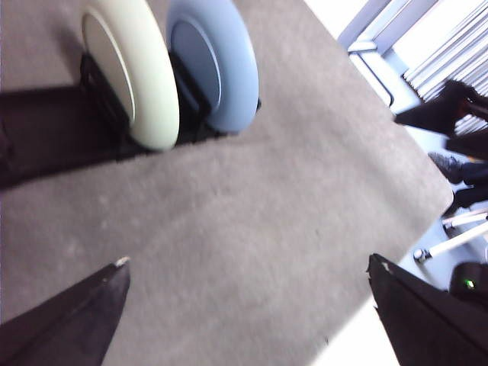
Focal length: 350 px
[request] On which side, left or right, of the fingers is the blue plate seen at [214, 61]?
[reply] Left.
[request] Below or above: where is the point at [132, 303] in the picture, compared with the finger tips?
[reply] Below.
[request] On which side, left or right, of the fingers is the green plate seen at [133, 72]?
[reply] Left.
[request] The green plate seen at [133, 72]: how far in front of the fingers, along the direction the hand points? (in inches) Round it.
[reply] 9 inches.
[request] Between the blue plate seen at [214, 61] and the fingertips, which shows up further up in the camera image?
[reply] The blue plate seen at [214, 61].
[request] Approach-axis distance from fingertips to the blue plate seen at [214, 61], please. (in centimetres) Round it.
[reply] 31 centimetres.
